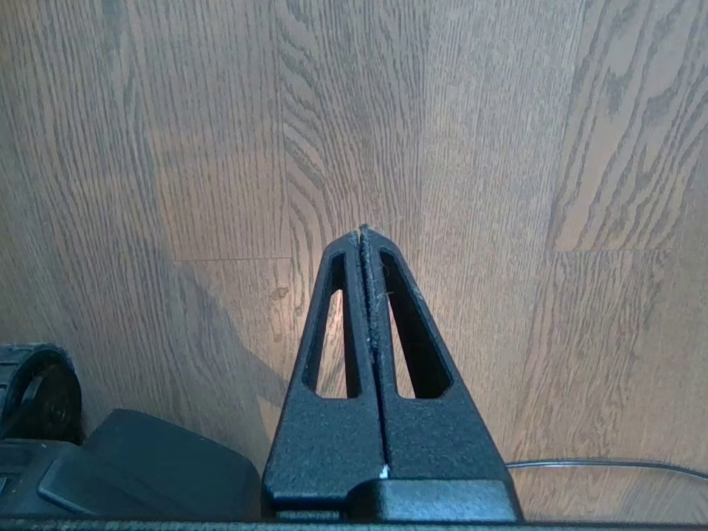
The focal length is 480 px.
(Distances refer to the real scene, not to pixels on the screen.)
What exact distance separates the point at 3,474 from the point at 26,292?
217 millimetres

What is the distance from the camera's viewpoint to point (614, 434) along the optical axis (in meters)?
0.571

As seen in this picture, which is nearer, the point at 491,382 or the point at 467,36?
the point at 467,36

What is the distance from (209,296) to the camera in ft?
1.597

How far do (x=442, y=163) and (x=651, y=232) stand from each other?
216 mm

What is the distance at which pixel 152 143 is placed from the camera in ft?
1.387

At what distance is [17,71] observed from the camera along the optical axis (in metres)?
0.392

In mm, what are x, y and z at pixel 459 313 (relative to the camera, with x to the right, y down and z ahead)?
(108, 50, 499)

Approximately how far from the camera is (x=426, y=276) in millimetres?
481

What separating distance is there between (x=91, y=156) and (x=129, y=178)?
3.9 centimetres

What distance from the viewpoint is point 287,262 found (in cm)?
47.3

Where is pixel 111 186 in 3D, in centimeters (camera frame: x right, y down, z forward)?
(-23.2, -7.5, 43.8)

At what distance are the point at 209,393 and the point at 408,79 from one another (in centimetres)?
39.4

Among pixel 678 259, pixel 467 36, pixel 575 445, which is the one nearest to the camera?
pixel 467 36

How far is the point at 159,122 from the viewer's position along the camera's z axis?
416mm

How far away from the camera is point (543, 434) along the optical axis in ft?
1.857

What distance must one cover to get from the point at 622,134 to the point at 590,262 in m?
0.122

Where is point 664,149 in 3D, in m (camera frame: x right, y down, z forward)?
(0.275, -0.104, 0.442)

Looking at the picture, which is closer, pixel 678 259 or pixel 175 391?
pixel 678 259

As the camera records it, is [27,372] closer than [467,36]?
No

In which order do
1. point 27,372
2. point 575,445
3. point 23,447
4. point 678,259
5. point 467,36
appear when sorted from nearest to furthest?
point 23,447 < point 467,36 < point 27,372 < point 678,259 < point 575,445

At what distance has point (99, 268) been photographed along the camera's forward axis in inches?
18.53

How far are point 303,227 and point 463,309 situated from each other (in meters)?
0.185
